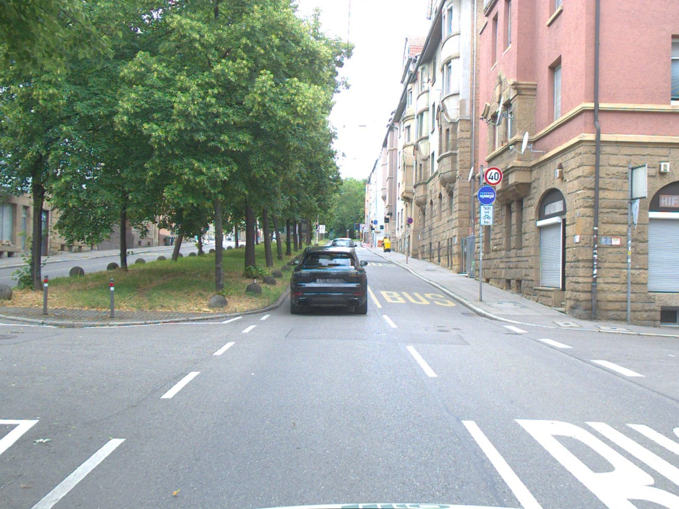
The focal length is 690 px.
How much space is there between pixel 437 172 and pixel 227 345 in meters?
35.7

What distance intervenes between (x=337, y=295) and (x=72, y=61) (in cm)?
1169

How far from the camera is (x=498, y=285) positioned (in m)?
27.7

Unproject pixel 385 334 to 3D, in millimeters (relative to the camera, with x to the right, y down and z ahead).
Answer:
(911, 1485, 13371)

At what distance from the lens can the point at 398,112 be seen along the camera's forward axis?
72907 millimetres

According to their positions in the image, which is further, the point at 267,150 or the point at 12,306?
the point at 267,150

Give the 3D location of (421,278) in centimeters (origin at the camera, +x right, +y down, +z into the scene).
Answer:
(400, 112, 3346)

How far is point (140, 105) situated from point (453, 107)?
25.0 meters

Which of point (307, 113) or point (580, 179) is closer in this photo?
point (307, 113)

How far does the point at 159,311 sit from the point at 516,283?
13.5m

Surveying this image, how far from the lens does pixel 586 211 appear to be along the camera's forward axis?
59.9 ft

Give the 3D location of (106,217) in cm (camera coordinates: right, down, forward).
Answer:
(-608, -93, 1806)

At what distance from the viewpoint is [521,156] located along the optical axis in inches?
908

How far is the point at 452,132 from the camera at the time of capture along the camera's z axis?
38.0 meters

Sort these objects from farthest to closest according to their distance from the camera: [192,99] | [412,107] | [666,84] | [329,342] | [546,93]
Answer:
[412,107], [546,93], [666,84], [192,99], [329,342]

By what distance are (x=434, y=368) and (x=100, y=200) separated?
37.8ft

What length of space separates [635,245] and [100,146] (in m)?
14.4

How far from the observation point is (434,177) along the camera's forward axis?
46.5 metres

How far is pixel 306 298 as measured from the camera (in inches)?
649

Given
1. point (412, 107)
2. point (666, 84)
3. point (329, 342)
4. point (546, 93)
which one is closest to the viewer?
point (329, 342)

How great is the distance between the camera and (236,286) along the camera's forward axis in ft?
72.6

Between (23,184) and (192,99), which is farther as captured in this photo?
(23,184)

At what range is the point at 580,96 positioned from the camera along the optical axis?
18.9 m
